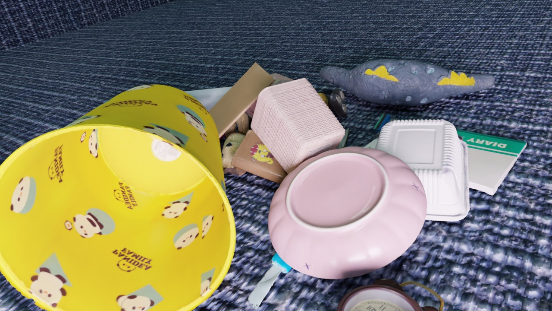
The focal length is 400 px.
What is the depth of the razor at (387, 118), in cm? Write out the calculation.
Edges: (373, 128), (462, 136)
Physical size parallel to the image plane ≈ 14.7 cm
Apparent size = √((462 − 373)² + (136 − 128)²) = 89 px
Depth = focal length × physical size / apparent size = 400 × 14.7 / 89 = 66.1 cm
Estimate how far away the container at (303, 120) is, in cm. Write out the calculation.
Edges: (266, 87), (318, 154)
Physical size parallel to the image plane ≈ 12.4 cm
Apparent size = √((318 − 266)² + (154 − 87)²) = 85 px
Depth = focal length × physical size / apparent size = 400 × 12.4 / 85 = 58.4 cm
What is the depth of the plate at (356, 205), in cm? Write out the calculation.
Edges: (268, 213), (425, 212)
Physical size parallel to the image plane ≈ 18.6 cm
Apparent size = √((425 − 268)² + (213 − 212)²) = 157 px
Depth = focal length × physical size / apparent size = 400 × 18.6 / 157 = 47.4 cm
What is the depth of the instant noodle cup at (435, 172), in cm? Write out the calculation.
Edges: (395, 119), (464, 217)
Physical size parallel to the image plane ≈ 16.7 cm
Apparent size = √((464 − 395)² + (217 − 119)²) = 120 px
Depth = focal length × physical size / apparent size = 400 × 16.7 / 120 = 55.7 cm
